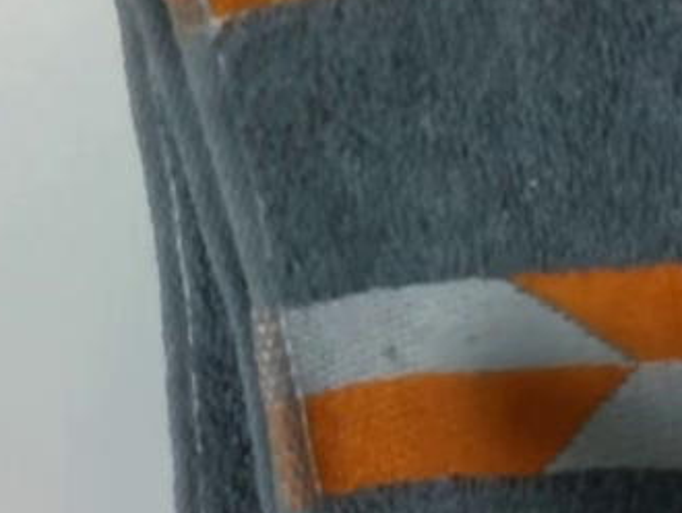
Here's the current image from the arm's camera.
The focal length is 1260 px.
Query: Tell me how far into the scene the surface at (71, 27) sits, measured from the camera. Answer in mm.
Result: Roughly 201 millimeters.
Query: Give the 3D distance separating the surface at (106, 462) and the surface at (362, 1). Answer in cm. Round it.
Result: Roughly 10 centimeters.
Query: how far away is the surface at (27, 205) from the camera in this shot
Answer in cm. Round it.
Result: Roughly 21 centimeters.
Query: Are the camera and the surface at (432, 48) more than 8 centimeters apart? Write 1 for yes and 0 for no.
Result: 1
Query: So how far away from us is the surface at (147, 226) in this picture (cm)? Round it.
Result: Roughly 21 centimeters.
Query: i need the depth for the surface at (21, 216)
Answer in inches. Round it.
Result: Roughly 8 inches.
